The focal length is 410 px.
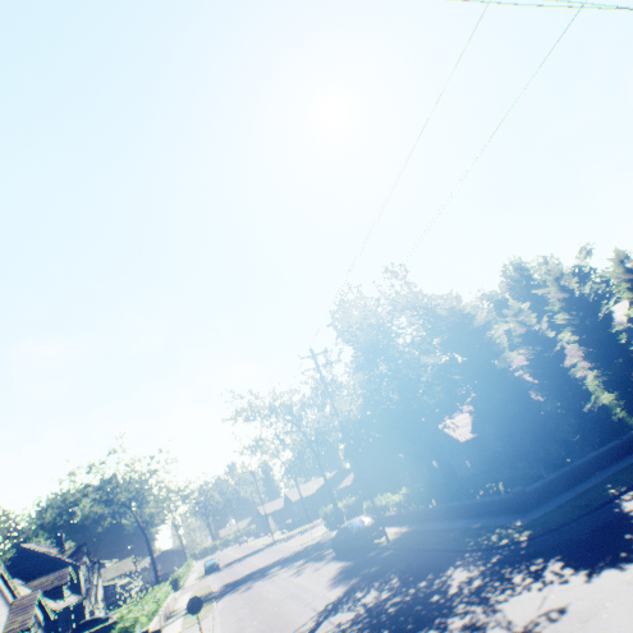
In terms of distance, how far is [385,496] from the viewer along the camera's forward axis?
2903cm

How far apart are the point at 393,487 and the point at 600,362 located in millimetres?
30359

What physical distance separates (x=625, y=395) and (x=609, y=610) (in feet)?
58.6

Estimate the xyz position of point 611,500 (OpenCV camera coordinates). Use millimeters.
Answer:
(9922, 6218, 13246)

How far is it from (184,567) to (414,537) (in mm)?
53430

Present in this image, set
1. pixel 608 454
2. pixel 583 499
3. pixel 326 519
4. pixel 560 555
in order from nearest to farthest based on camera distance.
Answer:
pixel 560 555
pixel 583 499
pixel 608 454
pixel 326 519

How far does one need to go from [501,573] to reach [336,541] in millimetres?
16235

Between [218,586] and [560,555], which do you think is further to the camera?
[218,586]

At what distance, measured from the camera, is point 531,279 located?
74259 mm

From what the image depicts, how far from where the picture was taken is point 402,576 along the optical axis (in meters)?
14.9

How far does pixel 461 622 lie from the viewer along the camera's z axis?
916 cm

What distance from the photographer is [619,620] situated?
22.0ft

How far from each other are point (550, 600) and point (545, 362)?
602 inches

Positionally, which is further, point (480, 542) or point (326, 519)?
point (326, 519)

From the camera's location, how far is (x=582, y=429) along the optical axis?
1978 centimetres

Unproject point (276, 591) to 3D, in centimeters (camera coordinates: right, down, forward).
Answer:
(-213, 1523, 2209)

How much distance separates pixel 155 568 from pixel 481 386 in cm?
6447

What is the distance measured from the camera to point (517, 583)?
9.91 meters

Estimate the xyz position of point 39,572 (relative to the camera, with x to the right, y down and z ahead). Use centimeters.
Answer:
(-3141, 2926, 4637)

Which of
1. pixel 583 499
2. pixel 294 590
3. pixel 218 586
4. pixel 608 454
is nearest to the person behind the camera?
pixel 583 499

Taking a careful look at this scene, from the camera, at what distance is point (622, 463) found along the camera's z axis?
17.2m

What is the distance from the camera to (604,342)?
2304 centimetres

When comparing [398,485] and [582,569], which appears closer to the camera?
[582,569]
